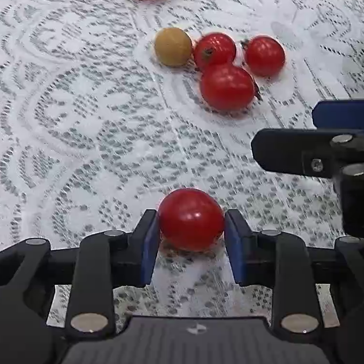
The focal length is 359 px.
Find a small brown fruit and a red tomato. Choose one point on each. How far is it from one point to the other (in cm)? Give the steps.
Small brown fruit: at (172, 46), depth ~ 23.3 cm
Red tomato: at (191, 218), depth ~ 15.0 cm
Offset across the image ~ 9.5 cm
Depth offset = 23.3 - 15.0 = 8.3 cm
Straight-line distance = sqrt(offset across the image**2 + depth offset**2) = sqrt(9.5**2 + 8.3**2) = 12.6 cm
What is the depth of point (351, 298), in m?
0.075
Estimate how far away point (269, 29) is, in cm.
29.3
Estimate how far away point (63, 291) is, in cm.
14.5
